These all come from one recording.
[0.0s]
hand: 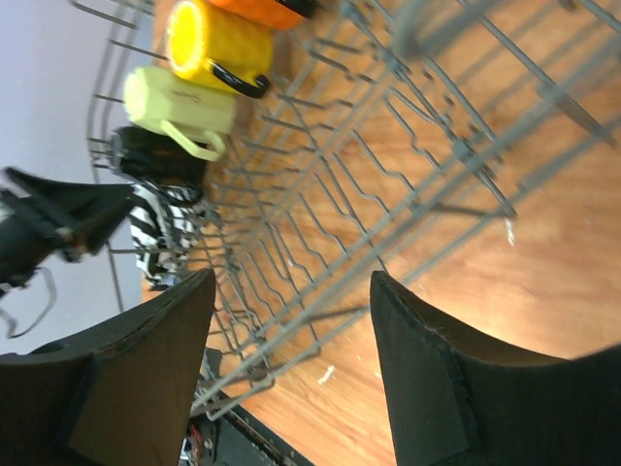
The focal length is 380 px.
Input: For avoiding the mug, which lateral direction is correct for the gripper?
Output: right
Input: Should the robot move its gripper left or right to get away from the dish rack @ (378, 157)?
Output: left
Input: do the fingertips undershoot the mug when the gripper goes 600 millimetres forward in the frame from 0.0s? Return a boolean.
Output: false
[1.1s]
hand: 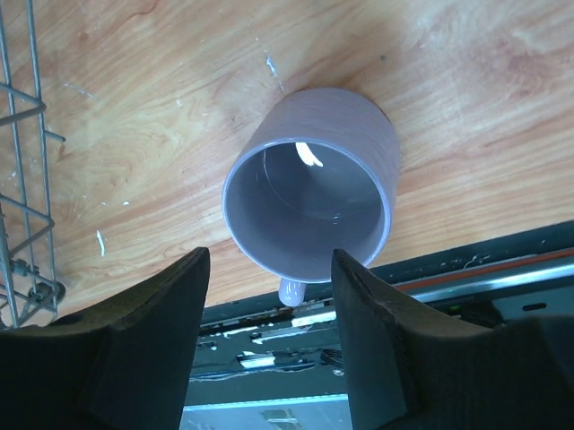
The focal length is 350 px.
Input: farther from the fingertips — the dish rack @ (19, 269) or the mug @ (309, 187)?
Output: dish rack
